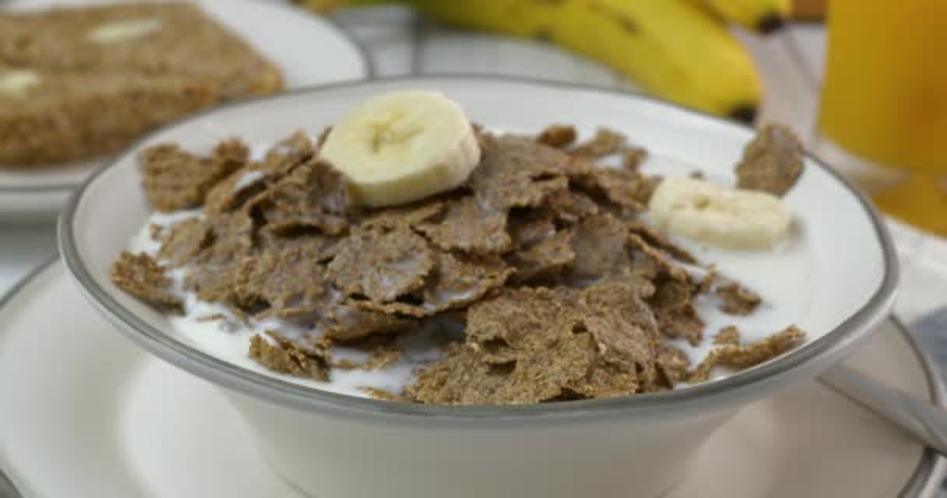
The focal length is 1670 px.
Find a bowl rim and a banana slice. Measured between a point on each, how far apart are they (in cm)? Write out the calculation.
Bowl rim: at (413, 410), depth ≈ 29.0 cm
Banana slice: at (402, 147), depth ≈ 36.6 cm
Difference across the image ≈ 5.1 cm
Depth difference = 36.6 − 29.0 = 7.6 cm
Distance = √(difference across the image² + depth difference²) = √(5.1² + 7.6²) = 9.2 cm
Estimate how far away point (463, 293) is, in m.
0.333
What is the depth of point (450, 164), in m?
0.357
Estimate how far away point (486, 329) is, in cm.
32.1
